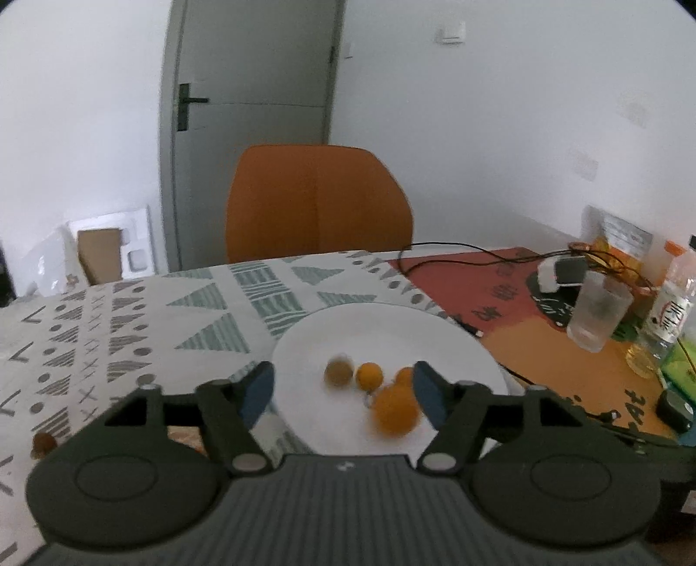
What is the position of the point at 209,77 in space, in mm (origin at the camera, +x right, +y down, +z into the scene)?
(-627, -980, 1151)

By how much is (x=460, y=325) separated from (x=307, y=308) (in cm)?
19.3

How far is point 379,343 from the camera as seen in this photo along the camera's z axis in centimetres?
32.0

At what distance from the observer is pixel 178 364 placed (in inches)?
10.63

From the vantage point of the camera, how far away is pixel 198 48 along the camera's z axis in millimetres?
1050

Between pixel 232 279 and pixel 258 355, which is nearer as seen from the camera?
pixel 258 355

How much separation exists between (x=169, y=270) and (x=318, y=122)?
1091 millimetres

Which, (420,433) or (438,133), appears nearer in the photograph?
(420,433)

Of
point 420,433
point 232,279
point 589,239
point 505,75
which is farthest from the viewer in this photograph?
point 505,75

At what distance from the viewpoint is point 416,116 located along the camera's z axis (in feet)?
3.375

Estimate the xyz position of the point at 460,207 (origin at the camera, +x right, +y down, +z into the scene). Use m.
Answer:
(0.362, -0.263, 0.955)

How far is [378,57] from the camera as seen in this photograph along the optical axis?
3.668ft

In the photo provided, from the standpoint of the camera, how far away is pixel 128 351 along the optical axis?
27.0cm

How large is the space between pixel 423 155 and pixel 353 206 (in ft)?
1.509

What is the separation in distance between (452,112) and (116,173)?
56.47 inches

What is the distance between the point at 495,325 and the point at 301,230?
48.2cm

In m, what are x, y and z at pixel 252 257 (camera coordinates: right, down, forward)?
(-0.187, -0.066, 0.629)

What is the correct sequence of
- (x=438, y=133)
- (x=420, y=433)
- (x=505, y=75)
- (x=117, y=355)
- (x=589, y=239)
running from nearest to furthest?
(x=420, y=433)
(x=117, y=355)
(x=589, y=239)
(x=505, y=75)
(x=438, y=133)

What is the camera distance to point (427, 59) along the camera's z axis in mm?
900

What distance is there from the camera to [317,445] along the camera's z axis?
7.43 inches

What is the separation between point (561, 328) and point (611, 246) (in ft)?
0.970

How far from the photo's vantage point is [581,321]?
37.6cm
